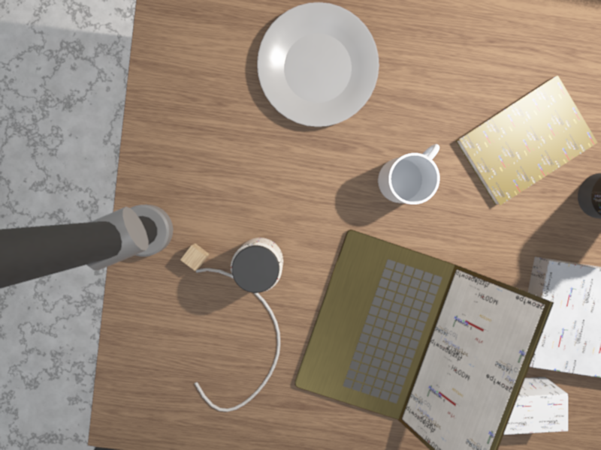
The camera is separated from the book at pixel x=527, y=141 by 33.1 inches.
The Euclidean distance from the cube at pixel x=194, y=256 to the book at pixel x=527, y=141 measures 25.8 inches.
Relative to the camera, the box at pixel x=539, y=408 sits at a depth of 32.3 inches.
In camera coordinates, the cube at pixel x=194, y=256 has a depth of 32.8 inches.
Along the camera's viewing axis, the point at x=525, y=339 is 27.9 inches out.
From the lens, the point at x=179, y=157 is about 33.6 inches away.
